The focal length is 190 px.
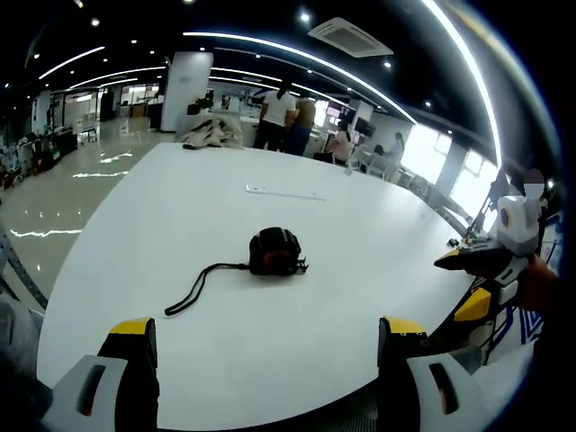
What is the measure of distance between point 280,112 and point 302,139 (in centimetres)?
57.2

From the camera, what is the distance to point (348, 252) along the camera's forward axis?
46.5cm

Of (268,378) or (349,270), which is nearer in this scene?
(268,378)

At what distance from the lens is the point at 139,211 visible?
385mm

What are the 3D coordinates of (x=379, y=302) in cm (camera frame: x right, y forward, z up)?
(22.1, 34.5, -15.9)

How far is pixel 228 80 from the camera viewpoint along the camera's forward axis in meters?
4.856

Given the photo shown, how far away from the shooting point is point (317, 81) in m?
4.912

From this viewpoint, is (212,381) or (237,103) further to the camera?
(237,103)

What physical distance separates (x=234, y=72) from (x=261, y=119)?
4221 mm

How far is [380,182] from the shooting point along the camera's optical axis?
1401 millimetres

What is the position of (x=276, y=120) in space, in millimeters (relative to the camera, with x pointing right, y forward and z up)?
(10, 2455, 1568)

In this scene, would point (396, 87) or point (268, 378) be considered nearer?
point (268, 378)

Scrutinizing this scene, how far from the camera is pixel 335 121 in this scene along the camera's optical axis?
3.256 m

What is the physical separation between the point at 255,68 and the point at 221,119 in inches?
213.02

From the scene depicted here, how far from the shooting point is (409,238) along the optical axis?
25.94 inches

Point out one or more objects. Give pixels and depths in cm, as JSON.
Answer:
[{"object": "tape measure", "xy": [276, 251], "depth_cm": 30.7}]

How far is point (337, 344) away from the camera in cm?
25.6

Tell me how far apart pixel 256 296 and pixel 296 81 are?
699.1 cm
